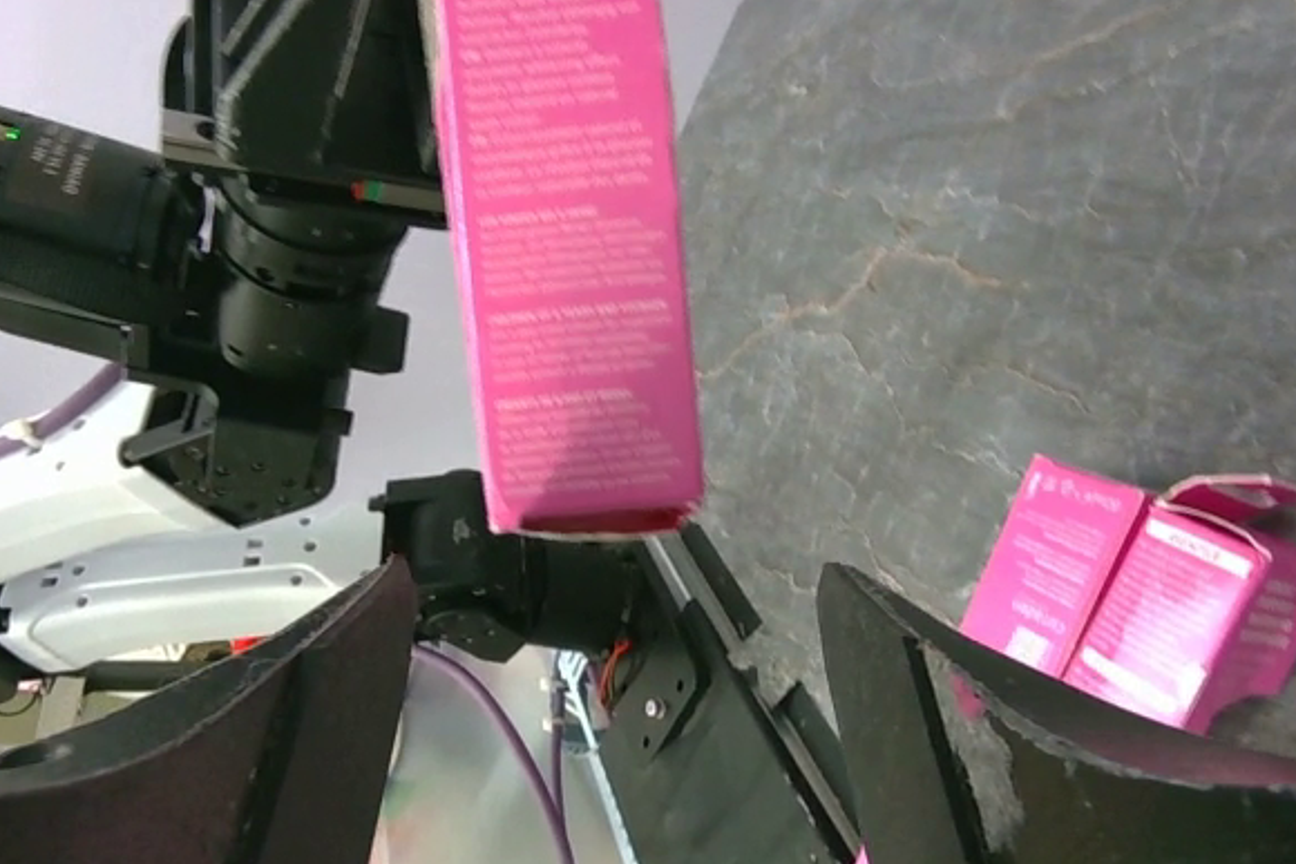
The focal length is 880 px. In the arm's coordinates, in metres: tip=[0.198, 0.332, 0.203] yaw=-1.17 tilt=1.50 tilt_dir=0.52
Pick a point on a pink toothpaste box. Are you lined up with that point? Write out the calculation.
Pink toothpaste box: at (555, 94)
Where the gripper would land if lowered straight down: (1215, 733)
Gap right in the picture ~ 0.047 m (measured parallel to the ground, though from here the point appears left of the landing spot)
Gap up in the picture ~ 0.049 m
Picture right, in the arm's axes = (cos(yaw), sin(yaw)) = (cos(-1.17), sin(-1.17)) = (0.390, -0.921)
Picture up, in the arm's axes = (-sin(yaw), cos(yaw)) = (0.921, 0.390)
Move = gap right * picture right + gap up * picture up = 0.047 * (0.390, -0.921) + 0.049 * (0.921, 0.390) = (0.063, -0.024) m
Goal = tip + move = (0.198, 0.332) + (0.063, -0.024) = (0.261, 0.308) m
Distance to move = sqrt(0.063**2 + (-0.024)**2) = 0.067 m
Lined up (within 0.02 m)? 0.067 >= 0.02, so no
